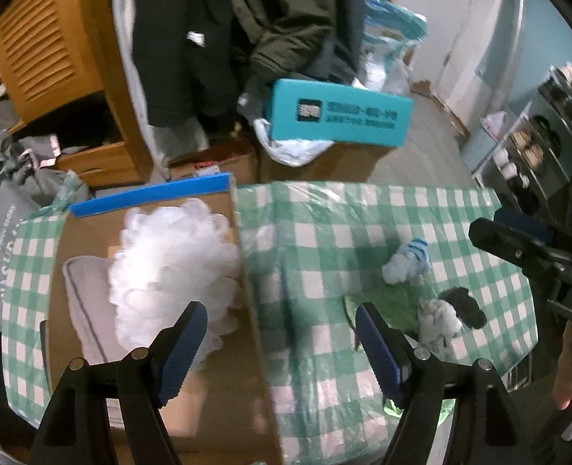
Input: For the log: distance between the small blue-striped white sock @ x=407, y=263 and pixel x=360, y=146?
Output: My estimate is 0.363 m.
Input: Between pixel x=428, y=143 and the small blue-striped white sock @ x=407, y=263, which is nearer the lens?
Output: Should be the small blue-striped white sock @ x=407, y=263.
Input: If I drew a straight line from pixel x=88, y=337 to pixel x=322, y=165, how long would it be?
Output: The distance is about 0.602 m.
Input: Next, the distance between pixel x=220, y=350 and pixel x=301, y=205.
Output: Just about 0.224 m.
